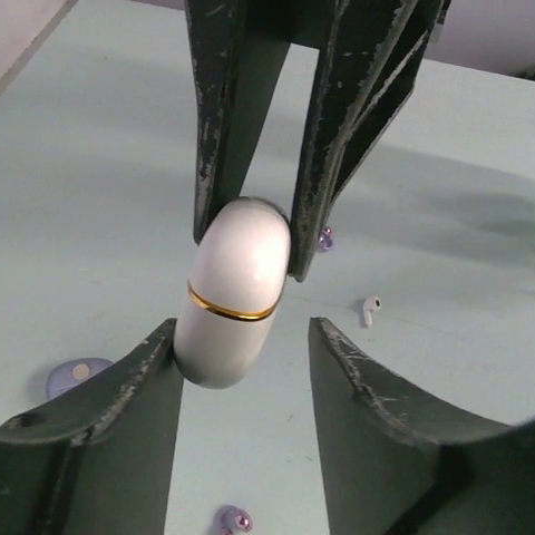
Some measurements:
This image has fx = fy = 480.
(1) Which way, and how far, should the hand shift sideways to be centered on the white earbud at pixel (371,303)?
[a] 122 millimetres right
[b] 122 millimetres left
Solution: a
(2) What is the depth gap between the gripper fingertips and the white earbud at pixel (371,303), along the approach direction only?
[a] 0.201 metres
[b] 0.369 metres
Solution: a
